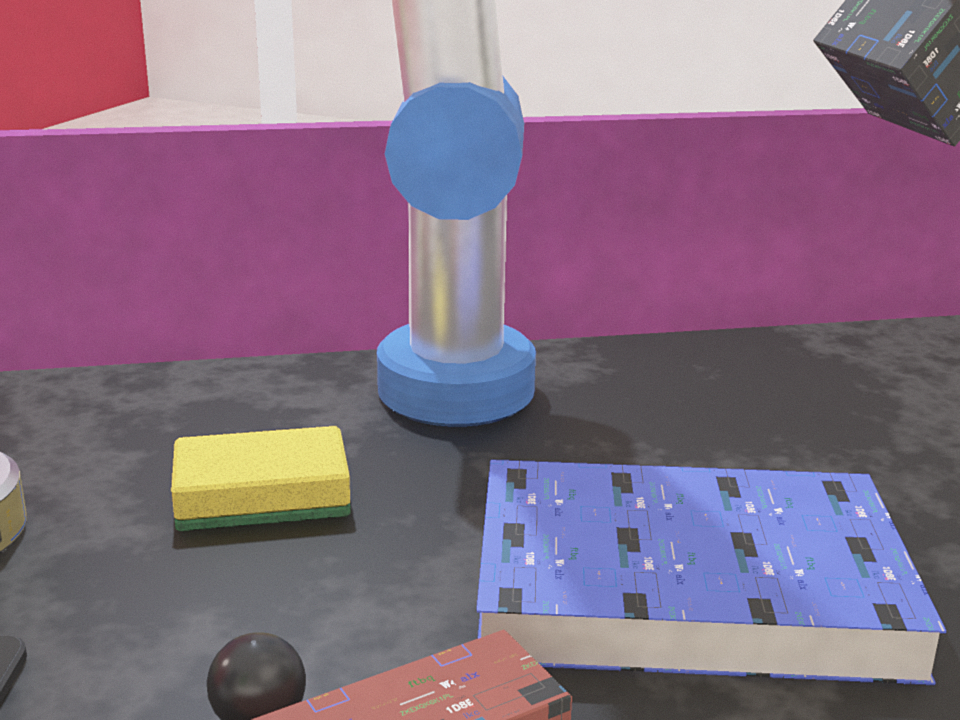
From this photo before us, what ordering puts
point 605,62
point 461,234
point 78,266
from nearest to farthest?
point 461,234 → point 78,266 → point 605,62

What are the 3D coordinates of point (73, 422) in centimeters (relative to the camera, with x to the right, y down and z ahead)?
(-25.0, 3.8, 74.3)

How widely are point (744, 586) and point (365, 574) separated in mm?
184

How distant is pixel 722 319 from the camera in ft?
3.58

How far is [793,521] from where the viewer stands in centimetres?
59.5

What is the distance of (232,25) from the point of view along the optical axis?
4.49 meters

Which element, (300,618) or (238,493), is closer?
(300,618)

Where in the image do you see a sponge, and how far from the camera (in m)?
(259,478), 0.632 m

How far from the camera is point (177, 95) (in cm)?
469.9

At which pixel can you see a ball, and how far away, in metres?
(255, 677), 0.472 metres

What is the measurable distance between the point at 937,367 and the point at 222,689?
570mm

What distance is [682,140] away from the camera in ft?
3.34

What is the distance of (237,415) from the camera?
2.479ft

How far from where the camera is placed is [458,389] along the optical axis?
2.400 feet

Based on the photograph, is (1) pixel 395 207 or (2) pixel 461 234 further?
(1) pixel 395 207

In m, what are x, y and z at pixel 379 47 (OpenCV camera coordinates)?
(-0.358, -1.112, 4.296)

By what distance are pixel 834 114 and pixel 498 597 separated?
0.66m

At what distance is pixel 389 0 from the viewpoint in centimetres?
421.5

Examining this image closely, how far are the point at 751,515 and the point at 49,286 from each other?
0.62 m
